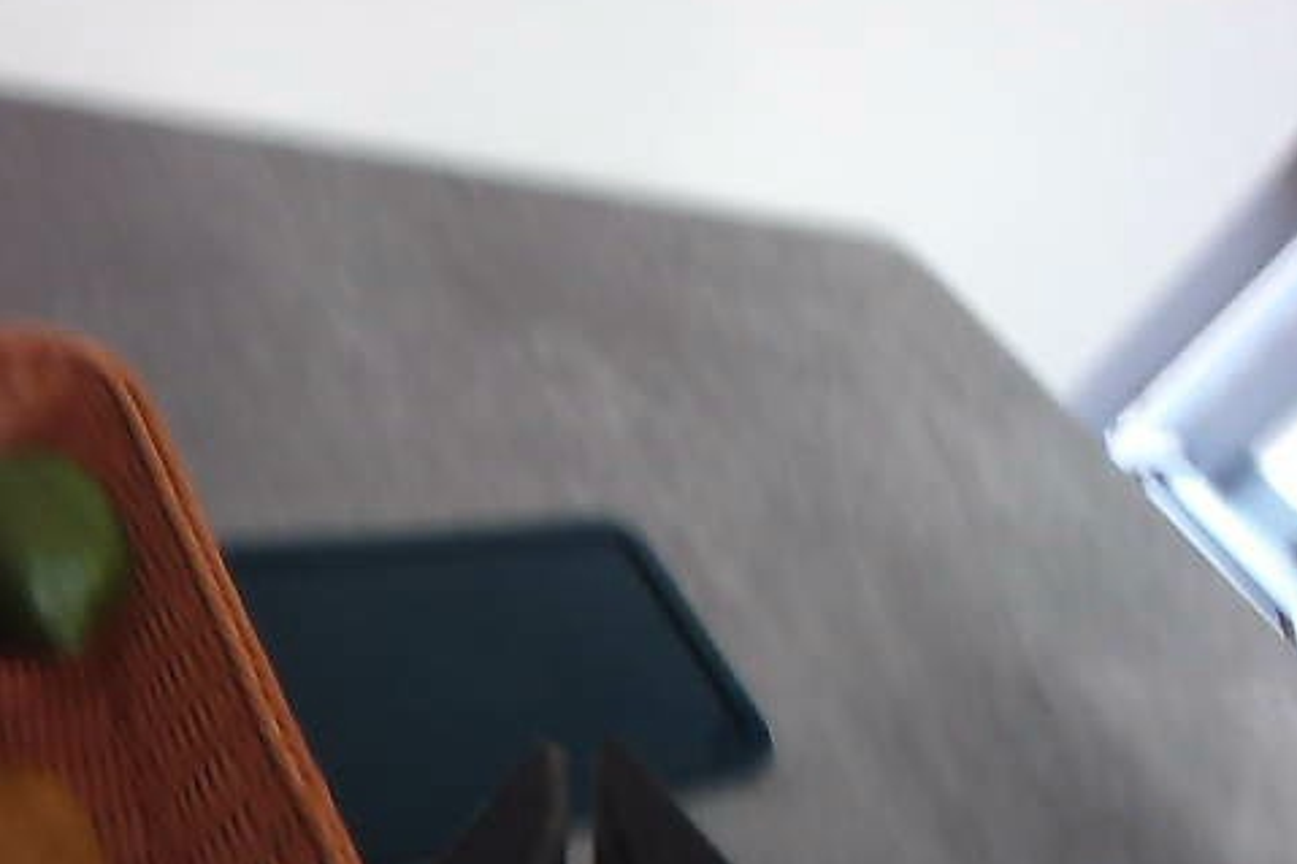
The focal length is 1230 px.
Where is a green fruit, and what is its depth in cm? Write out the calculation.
Pixel: (39, 534)
Edge pixels: (9, 456), (83, 645)
Apparent size = sqrt((83 - 9)**2 + (645 - 456)**2) = 203 px
Actual size ~ 7.2 cm
Distance = focal length * actual size / apparent size = 1230 * 7.2 / 203 = 43.6 cm
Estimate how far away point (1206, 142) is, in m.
1.408
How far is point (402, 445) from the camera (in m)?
0.636
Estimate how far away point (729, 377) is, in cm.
85.8
